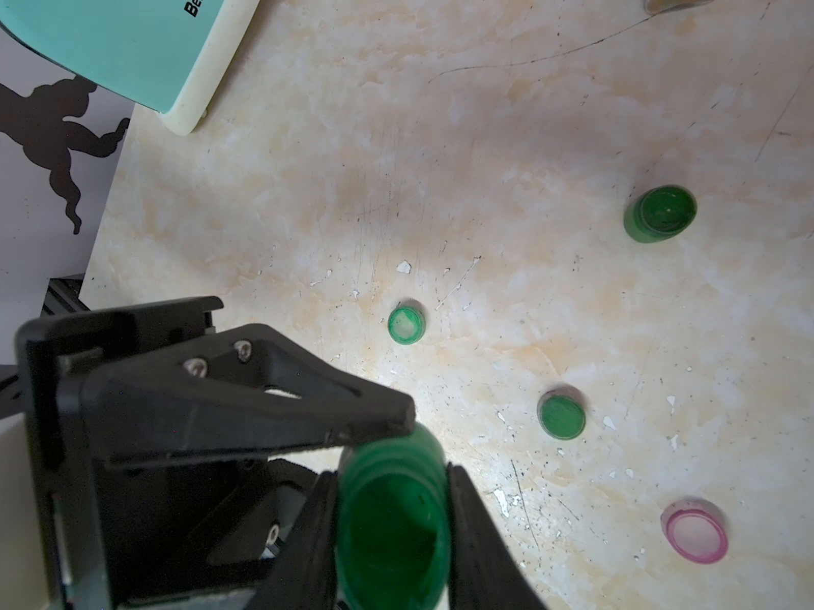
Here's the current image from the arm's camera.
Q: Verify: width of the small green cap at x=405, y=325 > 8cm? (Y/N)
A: N
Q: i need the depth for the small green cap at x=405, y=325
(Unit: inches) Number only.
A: 12.2
